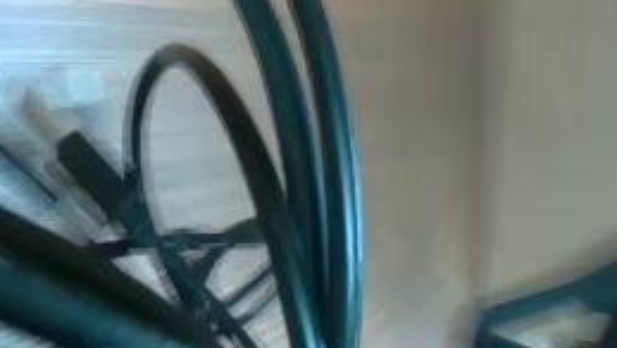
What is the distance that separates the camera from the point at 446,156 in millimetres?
729

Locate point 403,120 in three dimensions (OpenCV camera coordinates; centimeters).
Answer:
(7.6, -4.3, 61.1)

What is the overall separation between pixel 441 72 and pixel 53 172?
0.458m

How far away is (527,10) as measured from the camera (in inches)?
33.35

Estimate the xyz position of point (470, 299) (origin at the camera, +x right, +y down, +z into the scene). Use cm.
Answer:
(18.4, 14.1, 87.1)

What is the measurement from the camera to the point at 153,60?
32.7 cm

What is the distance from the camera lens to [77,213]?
0.988ft

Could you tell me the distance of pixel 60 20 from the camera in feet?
0.929

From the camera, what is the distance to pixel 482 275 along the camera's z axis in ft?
3.010

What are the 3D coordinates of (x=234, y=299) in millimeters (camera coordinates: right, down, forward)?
(-38, 65, 406)

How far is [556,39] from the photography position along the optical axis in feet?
2.751

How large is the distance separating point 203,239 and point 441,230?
404mm

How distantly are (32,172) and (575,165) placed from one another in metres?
0.696

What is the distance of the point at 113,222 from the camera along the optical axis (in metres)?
0.317

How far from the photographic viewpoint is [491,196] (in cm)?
89.9
